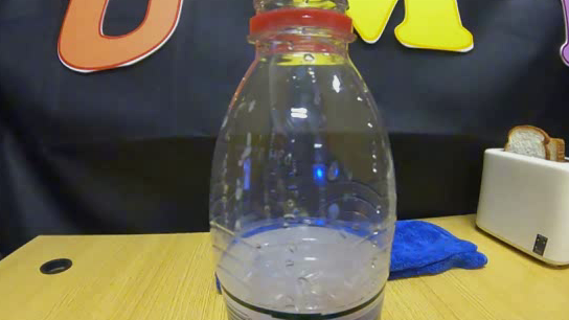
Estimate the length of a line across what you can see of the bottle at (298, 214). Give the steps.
Real span ≈ 5.5 cm
Endpoints: (210, 214), (394, 214)
Span in the image = 394 - 210 = 184 px
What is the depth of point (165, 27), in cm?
47.4
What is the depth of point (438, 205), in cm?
61.0
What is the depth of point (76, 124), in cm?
48.8
